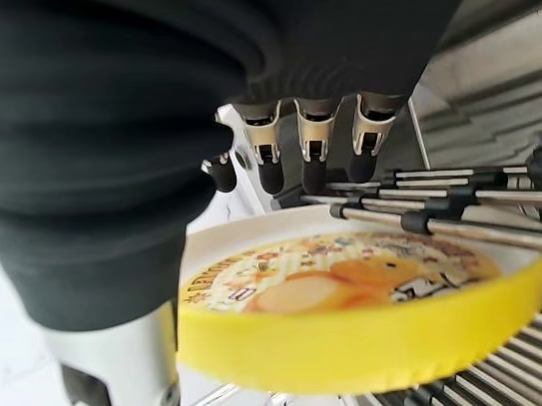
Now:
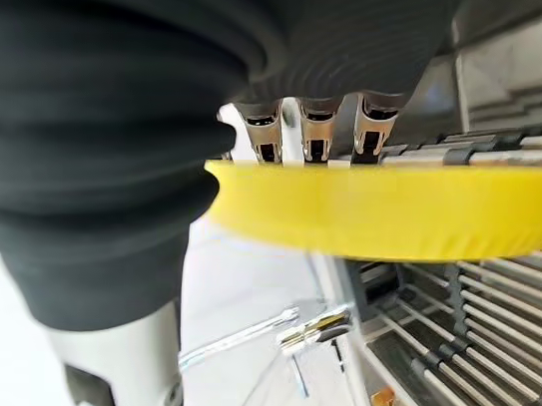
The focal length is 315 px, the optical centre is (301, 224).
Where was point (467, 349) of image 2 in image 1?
[457, 378]
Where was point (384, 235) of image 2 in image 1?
[345, 362]
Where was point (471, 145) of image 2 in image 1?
[424, 198]
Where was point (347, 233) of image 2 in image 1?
[306, 363]
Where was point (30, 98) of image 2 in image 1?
on the gripper
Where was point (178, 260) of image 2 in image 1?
on the gripper
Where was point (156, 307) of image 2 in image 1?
on the gripper
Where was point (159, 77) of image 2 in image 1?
on the gripper
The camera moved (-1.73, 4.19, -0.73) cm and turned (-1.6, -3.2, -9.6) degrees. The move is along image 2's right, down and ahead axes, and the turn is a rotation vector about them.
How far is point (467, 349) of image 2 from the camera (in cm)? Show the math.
In image 1: (457, 378)
Lens distortion: small
Corrected for the turn = (457, 378) rotated by (1.6, 3.2, 9.6) degrees = (449, 397)
Parallax in y = 397 - 349 = 48 px
Pixels from centre = 397 - 224 = 173 px
Depth = (focal length * move down - pixels from centre * move ahead) / parallax = (315 * 4.19 - 173 * (-0.73)) / 48 = (1319.85 - (-126.29)) / 48 = 1446.14 / 48 = 30.1 cm
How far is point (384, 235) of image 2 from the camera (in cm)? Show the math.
In image 1: (345, 362)
Lens distortion: small
Corrected for the turn = (345, 362) rotated by (1.6, 3.2, 9.6) degrees = (339, 359)
Parallax in y = 359 - 235 = 124 px
Pixels from centre = 359 - 224 = 135 px
Depth = (focal length * move down - pixels from centre * move ahead) / parallax = (315 * 4.19 - 135 * (-0.73)) / 124 = (1319.85 - (-98.55)) / 124 = 1418.4 / 124 = 11.4 cm
